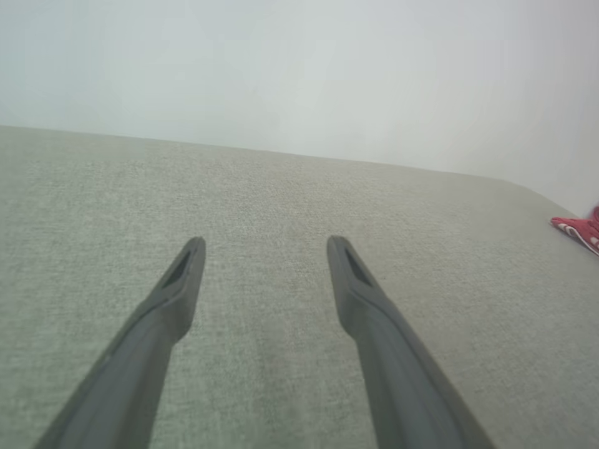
Tell me which of the point at (143, 368) and the point at (264, 148) sits nearer to the lens. Format: JSON -> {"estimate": "point at (143, 368)"}
Tell me which of the point at (99, 338) and the point at (201, 27) sits nearer to the lens. Format: JSON -> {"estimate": "point at (99, 338)"}
Tell me which of the point at (84, 163) and the point at (558, 60) sits nearer to the lens. Format: JSON -> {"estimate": "point at (84, 163)"}
Tell me the distance from the camera to the point at (398, 282). In cm, please. Format: JSON -> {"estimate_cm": 19.6}
For the log: distance between the point at (558, 60) and the point at (398, 282), in cm? Format: JSON -> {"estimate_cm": 73.2}
